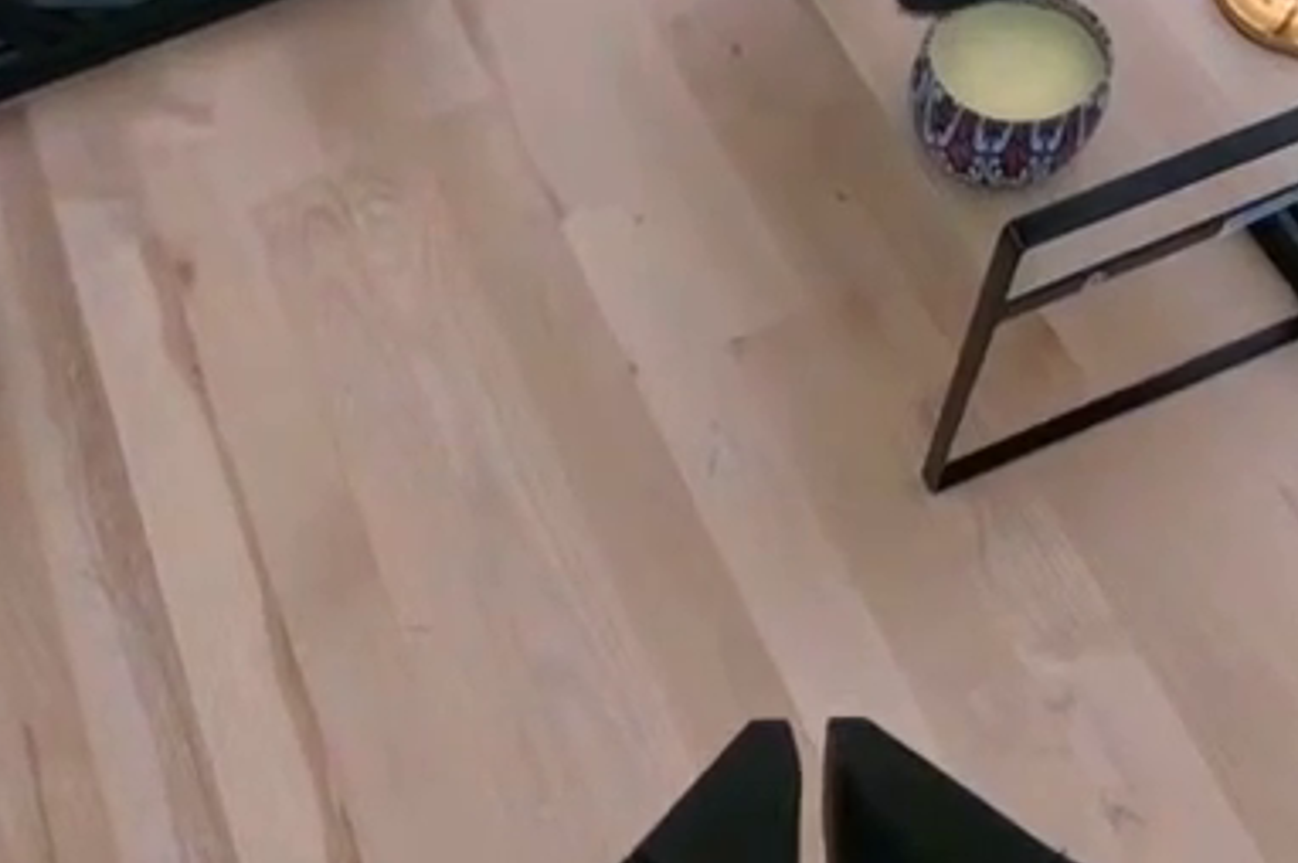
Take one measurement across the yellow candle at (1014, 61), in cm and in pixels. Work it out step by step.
True size ≈ 5.4 cm
Edge pixels: (931, 41), (1096, 82)
Size in pixels = √((1096 − 931)² + (82 − 41)²) = 170 px
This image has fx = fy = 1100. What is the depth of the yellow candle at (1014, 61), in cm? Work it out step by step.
Depth = focal length × true size / size in pixels = 1100 × 5.4 / 170 = 34.9 cm
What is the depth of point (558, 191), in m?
0.56
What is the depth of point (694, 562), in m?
0.49
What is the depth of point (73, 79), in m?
0.60
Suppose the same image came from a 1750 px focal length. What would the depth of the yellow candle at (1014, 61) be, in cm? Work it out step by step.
Depth = focal length × true size / size in pixels = 1750 × 5.4 / 170 = 55.6 cm
